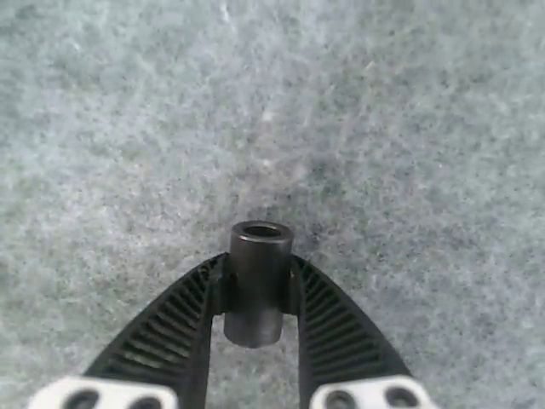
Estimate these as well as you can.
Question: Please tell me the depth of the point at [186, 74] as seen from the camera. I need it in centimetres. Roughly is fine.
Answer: It's about 12 centimetres away.

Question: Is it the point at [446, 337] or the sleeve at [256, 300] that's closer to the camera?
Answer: The sleeve at [256, 300], I think.

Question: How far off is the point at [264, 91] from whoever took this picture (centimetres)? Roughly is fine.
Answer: Its depth is about 12 centimetres.

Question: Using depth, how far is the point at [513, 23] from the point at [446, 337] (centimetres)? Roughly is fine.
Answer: Around 11 centimetres, point to point.

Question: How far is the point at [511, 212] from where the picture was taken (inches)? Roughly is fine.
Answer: About 5 inches from the camera.

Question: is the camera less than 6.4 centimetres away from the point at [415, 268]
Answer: nope

